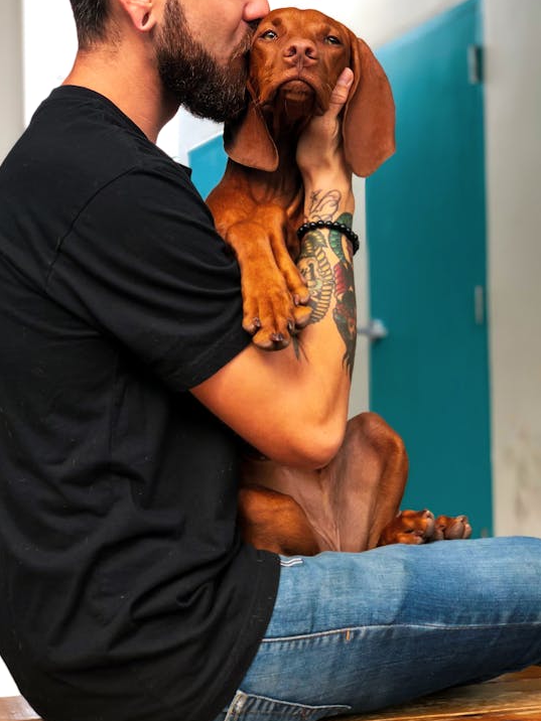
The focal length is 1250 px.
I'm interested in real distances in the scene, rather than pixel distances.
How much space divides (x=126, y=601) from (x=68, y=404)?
9.8 inches

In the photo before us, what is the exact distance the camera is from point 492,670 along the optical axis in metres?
1.77

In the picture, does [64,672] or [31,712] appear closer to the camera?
[64,672]

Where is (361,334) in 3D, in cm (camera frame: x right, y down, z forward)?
(37, -11, 512)

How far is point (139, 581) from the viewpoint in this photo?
4.94 ft

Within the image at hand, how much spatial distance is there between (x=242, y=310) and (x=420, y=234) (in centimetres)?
313

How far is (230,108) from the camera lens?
1.85 m

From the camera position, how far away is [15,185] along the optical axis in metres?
1.53

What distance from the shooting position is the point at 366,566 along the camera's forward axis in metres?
1.63

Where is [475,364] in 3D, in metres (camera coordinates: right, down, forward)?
(0.70, 0.01, 4.29)

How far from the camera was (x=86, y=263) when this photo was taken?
149cm

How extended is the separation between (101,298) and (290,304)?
0.87ft

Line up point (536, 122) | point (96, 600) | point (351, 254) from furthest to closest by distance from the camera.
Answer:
1. point (536, 122)
2. point (351, 254)
3. point (96, 600)

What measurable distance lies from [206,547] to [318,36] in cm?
84

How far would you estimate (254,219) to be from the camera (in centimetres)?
190

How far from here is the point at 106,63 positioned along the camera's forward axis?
5.68 ft

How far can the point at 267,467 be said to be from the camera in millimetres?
1946

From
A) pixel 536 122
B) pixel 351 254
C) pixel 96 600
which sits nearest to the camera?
pixel 96 600

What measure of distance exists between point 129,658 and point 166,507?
19 cm

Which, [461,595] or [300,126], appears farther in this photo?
[300,126]

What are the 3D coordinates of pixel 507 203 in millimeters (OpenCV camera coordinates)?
(770, -510, 4076)

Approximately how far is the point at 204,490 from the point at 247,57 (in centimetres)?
68
